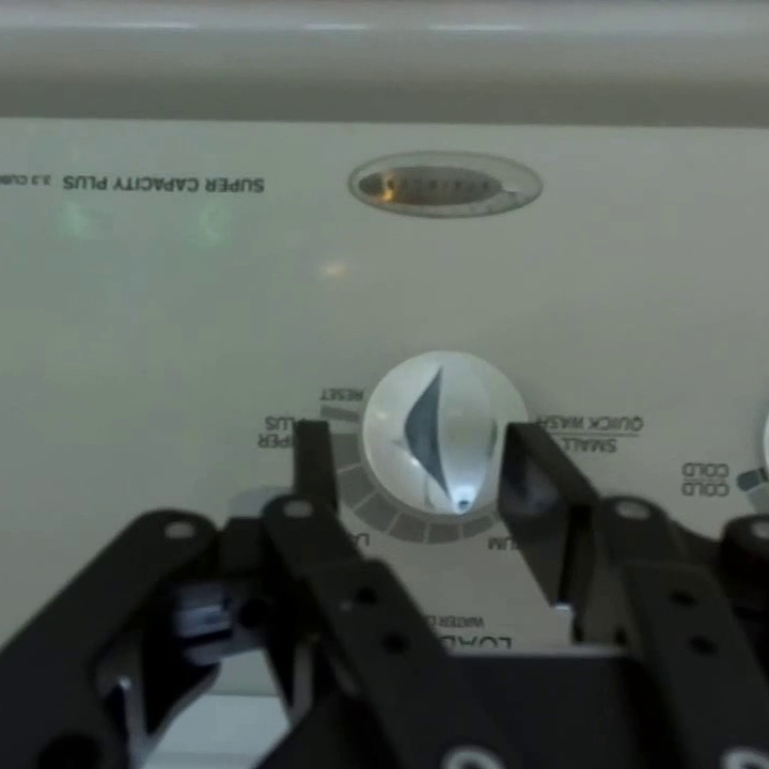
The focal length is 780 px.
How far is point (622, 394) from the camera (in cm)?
19.2
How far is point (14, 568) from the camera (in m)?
0.194
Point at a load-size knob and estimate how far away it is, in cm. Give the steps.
Pixel: (444, 434)
Endpoints: (408, 508), (469, 354)
Size in pixels = √((469 − 408)² + (508 − 354)²) = 166 px
Physical size ≈ 3.9 cm
Depth = focal length × physical size / size in pixels = 780 × 3.9 / 166 = 18.3 cm
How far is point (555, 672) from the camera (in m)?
0.092
